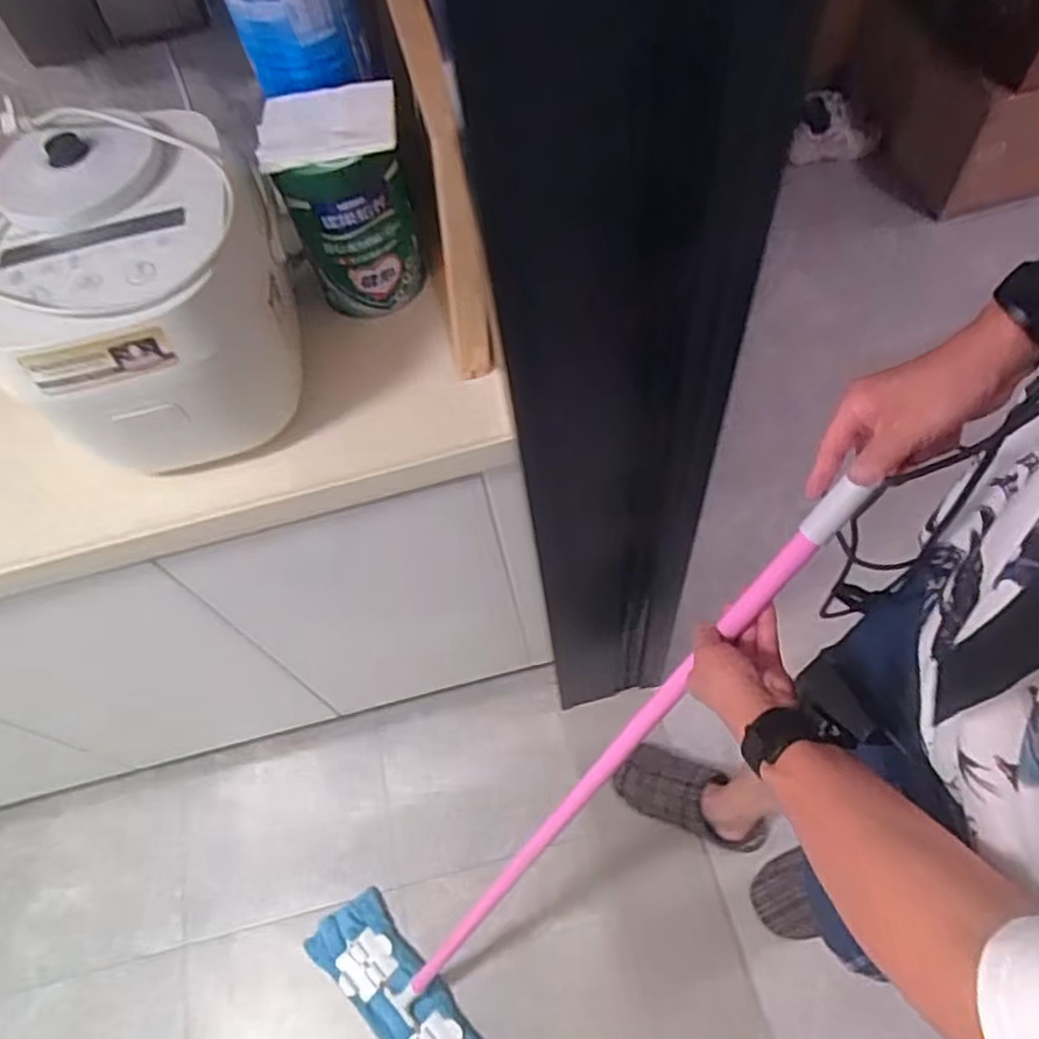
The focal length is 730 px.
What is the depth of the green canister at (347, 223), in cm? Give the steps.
Opposite edges: (333, 162), (377, 317)
True span ≈ 17.1 cm
Span in pixels = √((377 − 333)² + (317 − 162)²) = 161 px
Depth = focal length × true span / span in pixels = 730 × 17.1 / 161 = 77.5 cm
